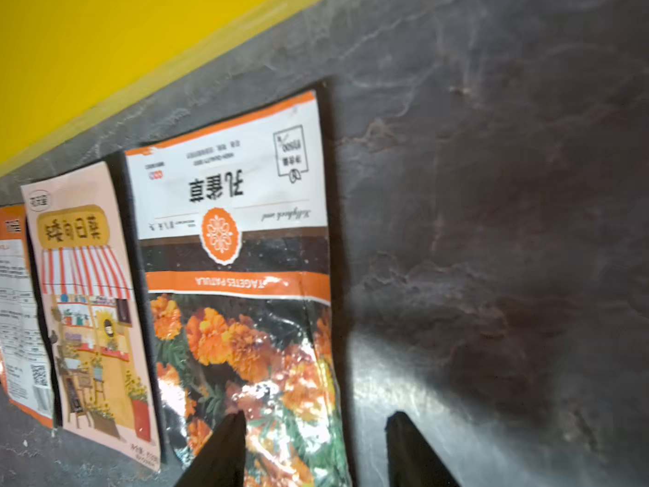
How far forward must the end effector still travel before its fingertips draw even with the seed bag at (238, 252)? Give it in meters. No need to be exact. -> 0.06 m.
What planar move lines the claw up with the seed bag, no forward motion? Give it in meters. No need to be exact. -> Left 0.03 m; up 0.03 m.
